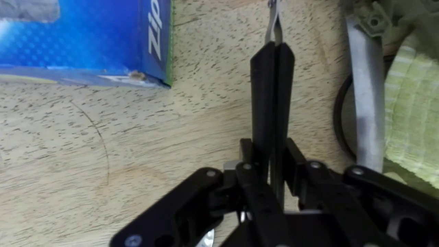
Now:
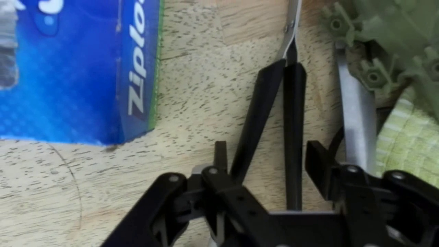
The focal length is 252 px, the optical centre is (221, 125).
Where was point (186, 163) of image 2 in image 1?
[201, 120]
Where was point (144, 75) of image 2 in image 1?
[160, 25]
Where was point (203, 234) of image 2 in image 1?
hidden
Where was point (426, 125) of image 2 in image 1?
[429, 67]
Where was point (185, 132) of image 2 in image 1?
[199, 91]
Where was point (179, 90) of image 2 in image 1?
[192, 52]
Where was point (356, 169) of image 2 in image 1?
on the gripper
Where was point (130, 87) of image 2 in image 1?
[149, 27]
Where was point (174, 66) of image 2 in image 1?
[186, 31]
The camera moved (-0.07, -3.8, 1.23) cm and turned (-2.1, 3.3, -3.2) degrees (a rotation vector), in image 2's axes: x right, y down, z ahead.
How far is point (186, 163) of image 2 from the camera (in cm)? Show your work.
Same point in image 1: (201, 120)
Lens distortion: small
Corrected for the turn = (201, 120) rotated by (2.1, -3.3, 3.2) degrees = (187, 109)
Parallax in y = 109 − 163 = -54 px
Pixels from centre = 109 − 125 = -16 px
Depth = (focal length × move down − pixels from centre × move ahead) / parallax = (252 × (-3.8) − (-16) × 1.23) / (-54) = (-957.6 − (-19.68)) / (-54) = -937.92 / (-54) = 17.4 cm
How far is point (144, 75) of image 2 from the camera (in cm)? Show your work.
Same point in image 1: (160, 25)
Lens distortion: small
Corrected for the turn = (160, 25) rotated by (2.1, -3.3, 3.2) degrees = (149, 9)
Parallax in y = 9 − 75 = -66 px
Pixels from centre = 9 − 125 = -116 px
Depth = (focal length × move down − pixels from centre × move ahead) / parallax = (252 × (-3.8) − (-116) × 1.23) / (-66) = (-957.6 − (-142.68)) / (-66) = -814.92 / (-66) = 12.3 cm
